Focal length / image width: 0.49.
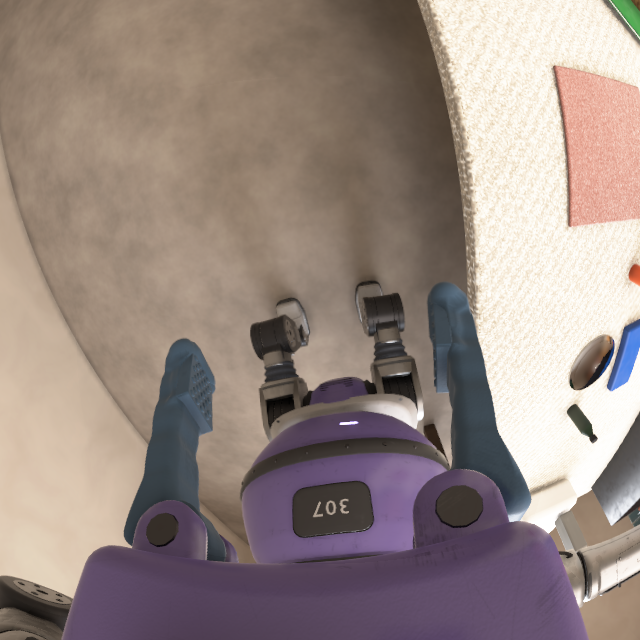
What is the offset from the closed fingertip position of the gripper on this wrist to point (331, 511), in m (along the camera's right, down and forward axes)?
(0.019, 0.260, 0.242)

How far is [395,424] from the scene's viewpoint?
1.733ft

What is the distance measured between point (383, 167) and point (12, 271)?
68.94 inches

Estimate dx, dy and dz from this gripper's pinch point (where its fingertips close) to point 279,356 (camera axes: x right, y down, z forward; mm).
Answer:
(-116, 100, 769)

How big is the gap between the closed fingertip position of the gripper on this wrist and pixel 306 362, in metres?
1.31

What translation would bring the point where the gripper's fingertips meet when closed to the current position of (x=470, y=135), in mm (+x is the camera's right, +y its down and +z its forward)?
(221, -275, 222)

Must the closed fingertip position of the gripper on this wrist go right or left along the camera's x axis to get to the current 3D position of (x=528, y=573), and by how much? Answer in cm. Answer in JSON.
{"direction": "right", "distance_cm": 3.0}

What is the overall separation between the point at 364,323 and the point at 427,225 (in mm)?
483

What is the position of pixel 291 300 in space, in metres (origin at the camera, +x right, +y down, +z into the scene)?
(-0.116, -0.079, 1.254)

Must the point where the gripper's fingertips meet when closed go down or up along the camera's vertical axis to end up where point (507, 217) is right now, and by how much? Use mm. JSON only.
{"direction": "up", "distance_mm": 172}

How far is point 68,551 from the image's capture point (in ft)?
2.76

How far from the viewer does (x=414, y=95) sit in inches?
34.71

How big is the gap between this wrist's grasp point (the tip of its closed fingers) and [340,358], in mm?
1302

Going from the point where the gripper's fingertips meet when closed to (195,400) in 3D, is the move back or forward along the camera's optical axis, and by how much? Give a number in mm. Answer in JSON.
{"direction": "back", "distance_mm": 29}

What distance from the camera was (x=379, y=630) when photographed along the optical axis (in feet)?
0.08

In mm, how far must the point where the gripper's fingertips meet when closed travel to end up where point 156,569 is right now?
109

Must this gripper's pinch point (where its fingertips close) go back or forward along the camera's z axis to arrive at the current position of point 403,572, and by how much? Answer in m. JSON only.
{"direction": "back", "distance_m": 0.104}

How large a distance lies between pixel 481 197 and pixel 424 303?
0.92 metres

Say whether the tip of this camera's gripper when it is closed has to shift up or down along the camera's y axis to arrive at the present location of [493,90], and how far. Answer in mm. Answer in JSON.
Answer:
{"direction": "up", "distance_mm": 346}

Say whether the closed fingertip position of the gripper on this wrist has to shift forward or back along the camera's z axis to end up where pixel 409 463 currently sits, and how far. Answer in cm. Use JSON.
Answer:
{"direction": "forward", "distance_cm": 30.6}
